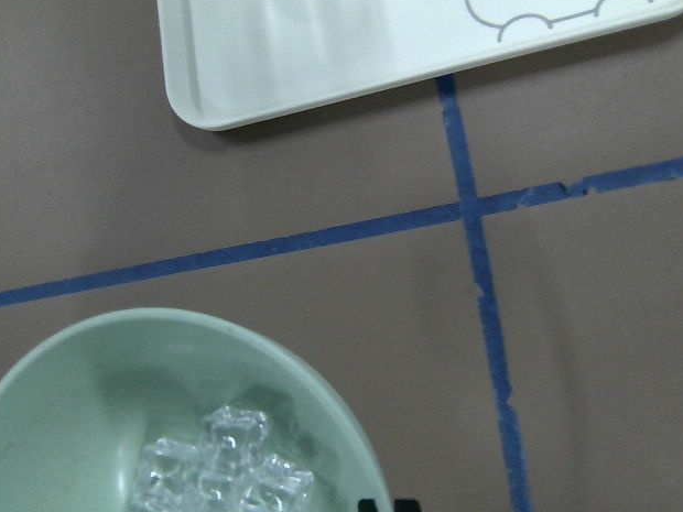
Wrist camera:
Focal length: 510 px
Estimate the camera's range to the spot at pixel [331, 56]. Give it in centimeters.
Approximately 30.5 cm.
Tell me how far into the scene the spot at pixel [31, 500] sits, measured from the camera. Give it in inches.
Approximately 7.3 in.
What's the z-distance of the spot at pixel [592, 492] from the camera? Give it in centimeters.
Approximately 25.5 cm.
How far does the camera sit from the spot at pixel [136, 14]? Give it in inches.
Approximately 13.5 in.
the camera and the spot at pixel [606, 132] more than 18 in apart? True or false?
False.
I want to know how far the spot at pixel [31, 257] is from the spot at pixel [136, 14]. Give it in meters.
Approximately 0.178 m.
